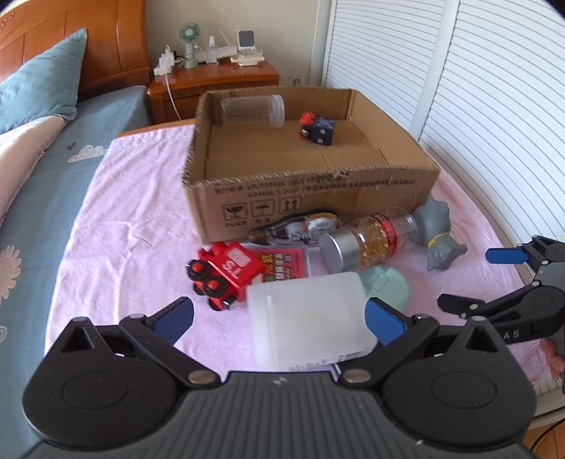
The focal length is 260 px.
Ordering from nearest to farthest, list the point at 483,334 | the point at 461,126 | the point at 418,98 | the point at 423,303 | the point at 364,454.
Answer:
the point at 364,454 → the point at 483,334 → the point at 423,303 → the point at 461,126 → the point at 418,98

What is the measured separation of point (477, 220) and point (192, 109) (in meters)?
0.909

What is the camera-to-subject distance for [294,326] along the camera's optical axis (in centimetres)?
15.9

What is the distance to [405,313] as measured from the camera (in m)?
0.214

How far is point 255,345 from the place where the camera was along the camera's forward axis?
0.155m

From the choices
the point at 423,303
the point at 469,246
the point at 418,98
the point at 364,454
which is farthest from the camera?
the point at 418,98

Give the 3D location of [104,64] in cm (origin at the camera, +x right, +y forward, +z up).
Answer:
(-69.7, 70.4, 69.1)

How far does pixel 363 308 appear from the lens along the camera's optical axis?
16.5 centimetres

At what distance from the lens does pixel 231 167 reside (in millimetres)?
310

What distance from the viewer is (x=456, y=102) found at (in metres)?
0.461

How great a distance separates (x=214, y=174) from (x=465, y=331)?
0.960 ft

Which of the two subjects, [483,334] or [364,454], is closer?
[364,454]

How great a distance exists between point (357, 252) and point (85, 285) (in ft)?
0.874

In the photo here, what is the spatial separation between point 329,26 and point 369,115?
3.380 ft

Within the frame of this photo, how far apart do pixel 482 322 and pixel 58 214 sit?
0.598 metres

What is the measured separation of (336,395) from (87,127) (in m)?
0.891

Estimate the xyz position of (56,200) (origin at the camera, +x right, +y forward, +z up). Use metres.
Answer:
(-0.469, 0.402, 0.078)

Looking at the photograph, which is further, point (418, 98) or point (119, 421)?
point (418, 98)

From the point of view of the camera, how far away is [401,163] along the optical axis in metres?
0.299

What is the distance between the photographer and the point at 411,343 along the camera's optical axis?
7.2 centimetres

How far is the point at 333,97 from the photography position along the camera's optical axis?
392 mm

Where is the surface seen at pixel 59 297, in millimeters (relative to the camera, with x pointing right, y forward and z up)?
(-231, 200, -63)

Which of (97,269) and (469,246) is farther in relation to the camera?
(469,246)
